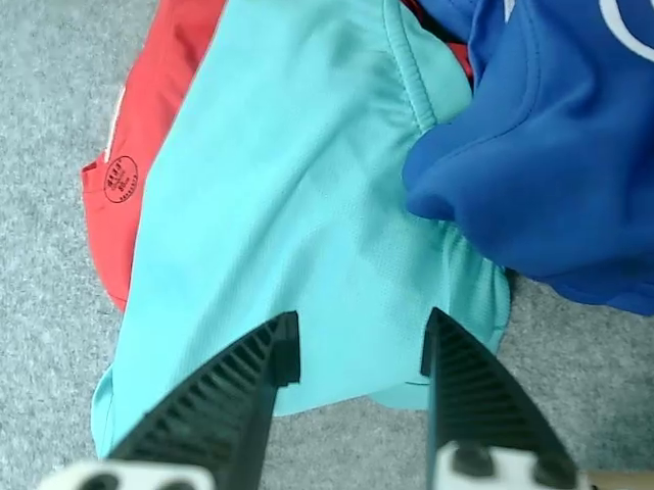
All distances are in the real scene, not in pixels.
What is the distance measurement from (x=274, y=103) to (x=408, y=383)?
13.7cm

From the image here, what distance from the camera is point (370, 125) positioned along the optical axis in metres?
0.19

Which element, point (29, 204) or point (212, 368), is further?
point (29, 204)

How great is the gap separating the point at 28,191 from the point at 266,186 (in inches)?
8.94

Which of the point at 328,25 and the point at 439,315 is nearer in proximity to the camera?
the point at 439,315

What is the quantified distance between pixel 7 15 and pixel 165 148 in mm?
217

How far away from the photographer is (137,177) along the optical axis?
0.883 feet

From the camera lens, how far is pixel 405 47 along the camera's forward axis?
195 mm

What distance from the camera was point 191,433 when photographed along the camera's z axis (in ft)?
0.28

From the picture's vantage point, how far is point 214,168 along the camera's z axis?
216 mm

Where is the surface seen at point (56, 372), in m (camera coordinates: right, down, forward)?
(-0.189, 0.088, 0.325)

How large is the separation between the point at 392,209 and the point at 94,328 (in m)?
0.23

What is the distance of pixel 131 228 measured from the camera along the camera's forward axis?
0.907 ft

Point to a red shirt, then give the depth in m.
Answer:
(144, 123), 0.247 m

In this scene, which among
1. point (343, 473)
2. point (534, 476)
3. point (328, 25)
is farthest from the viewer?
point (343, 473)

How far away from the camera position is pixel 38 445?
1.090 feet

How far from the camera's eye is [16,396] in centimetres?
33.9

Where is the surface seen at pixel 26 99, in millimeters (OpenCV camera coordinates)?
(-212, -104, 327)
